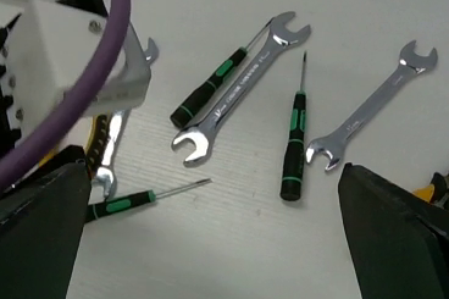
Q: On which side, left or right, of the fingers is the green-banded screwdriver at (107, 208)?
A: left
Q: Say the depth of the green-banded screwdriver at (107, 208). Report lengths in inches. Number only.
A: 15.4
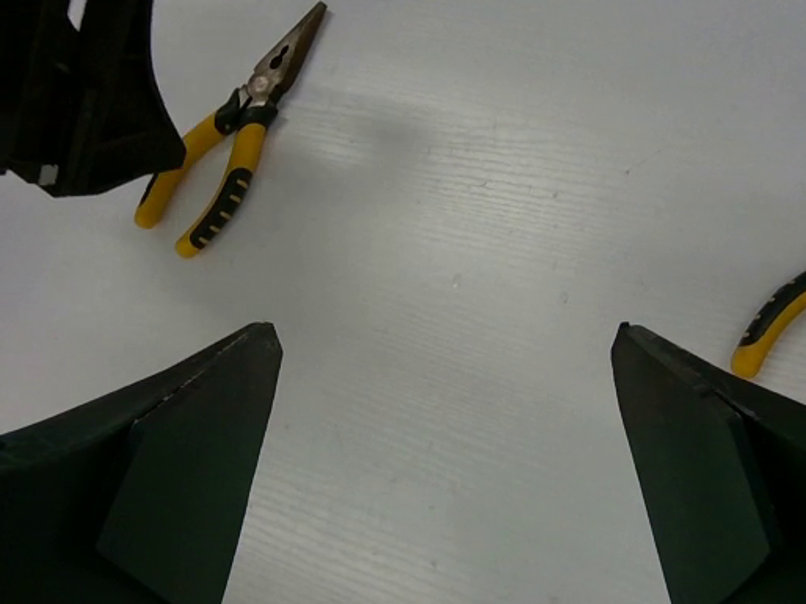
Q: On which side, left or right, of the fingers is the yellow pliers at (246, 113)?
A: left
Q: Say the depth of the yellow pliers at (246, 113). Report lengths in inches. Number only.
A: 13.5
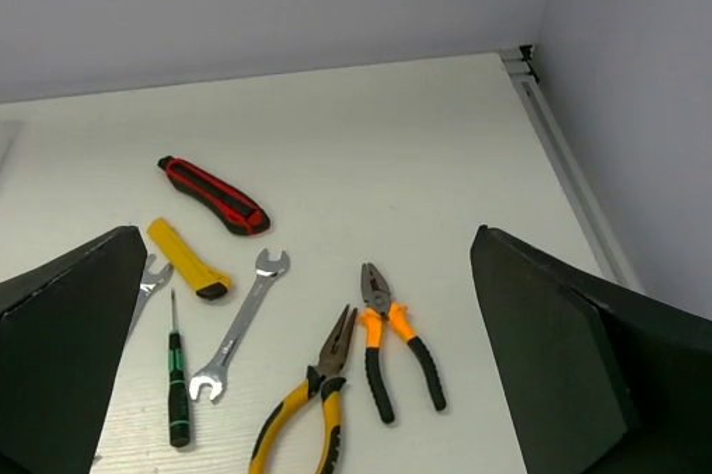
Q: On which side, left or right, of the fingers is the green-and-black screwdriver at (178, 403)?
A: left
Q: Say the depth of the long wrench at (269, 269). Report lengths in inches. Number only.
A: 20.9
